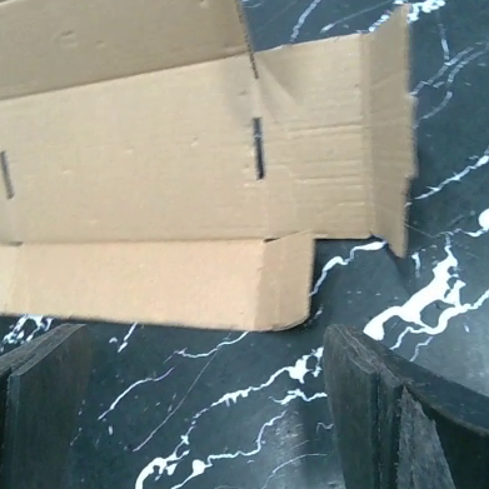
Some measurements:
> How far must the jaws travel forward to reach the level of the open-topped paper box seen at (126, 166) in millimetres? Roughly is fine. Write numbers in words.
one hundred forty millimetres
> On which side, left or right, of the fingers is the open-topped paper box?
left
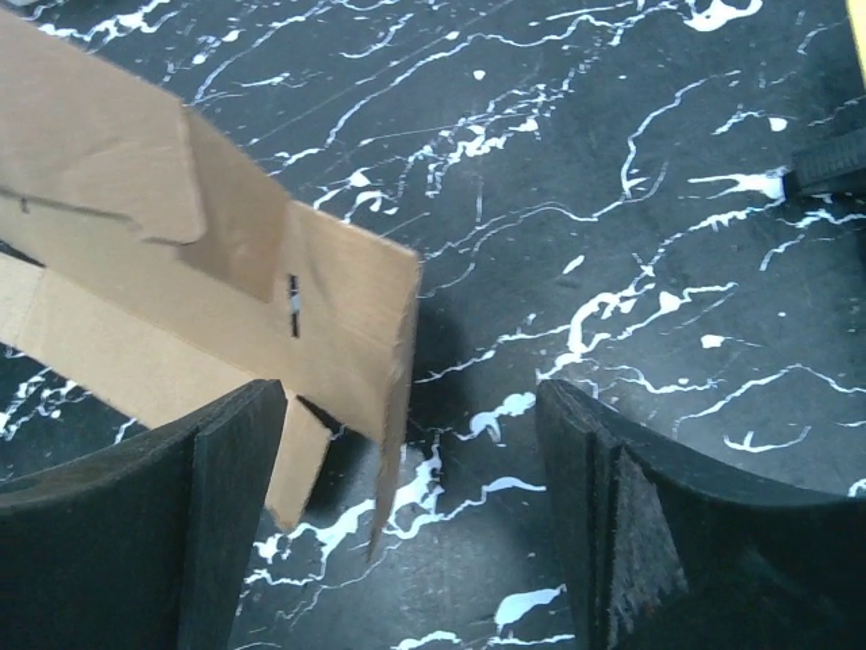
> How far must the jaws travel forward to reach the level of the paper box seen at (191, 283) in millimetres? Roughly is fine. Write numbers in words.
eighty-one millimetres
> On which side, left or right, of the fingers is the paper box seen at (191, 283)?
left
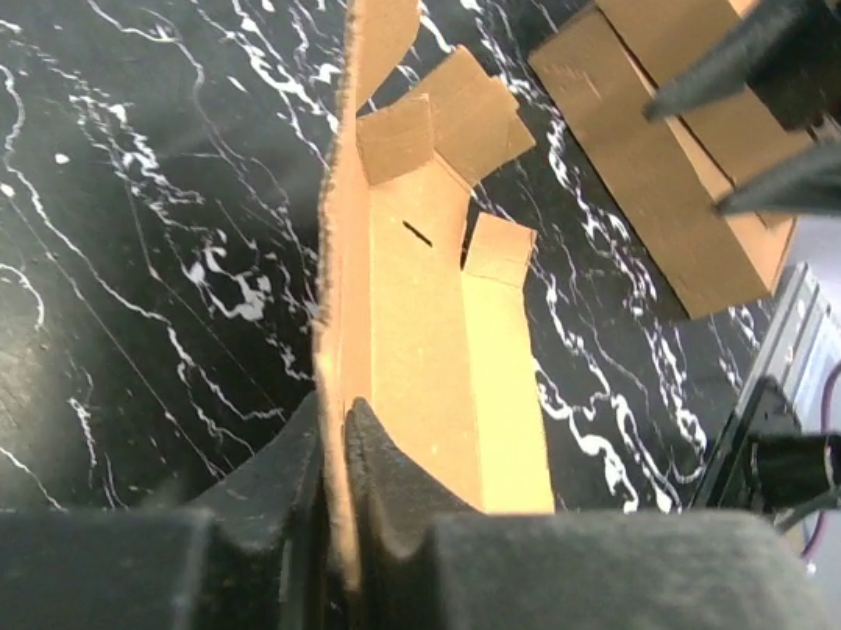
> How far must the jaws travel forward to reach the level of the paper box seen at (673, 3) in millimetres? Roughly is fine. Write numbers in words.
three hundred thirty-nine millimetres
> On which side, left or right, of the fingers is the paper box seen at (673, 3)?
right
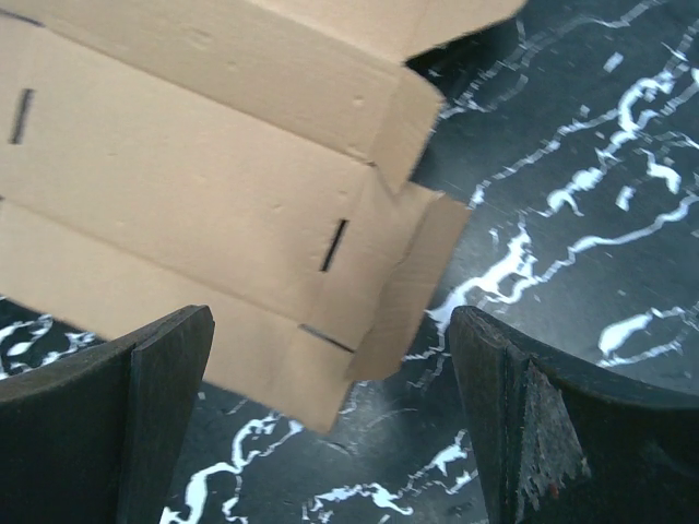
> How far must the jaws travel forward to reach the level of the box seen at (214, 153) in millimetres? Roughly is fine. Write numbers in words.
ninety-eight millimetres
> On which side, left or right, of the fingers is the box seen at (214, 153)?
left
